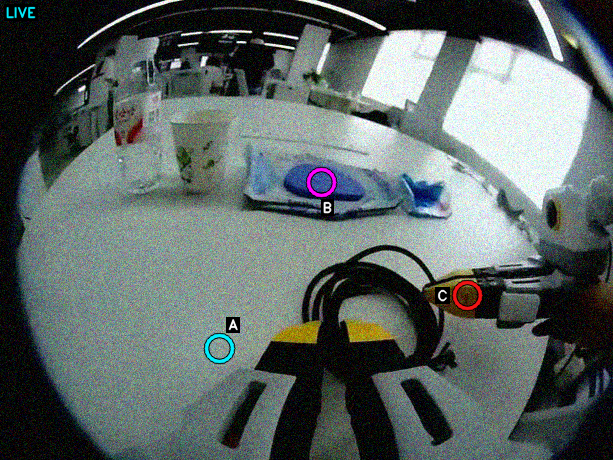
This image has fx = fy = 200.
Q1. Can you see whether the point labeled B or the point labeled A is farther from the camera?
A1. the point labeled B

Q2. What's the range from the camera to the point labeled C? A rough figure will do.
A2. 117 mm

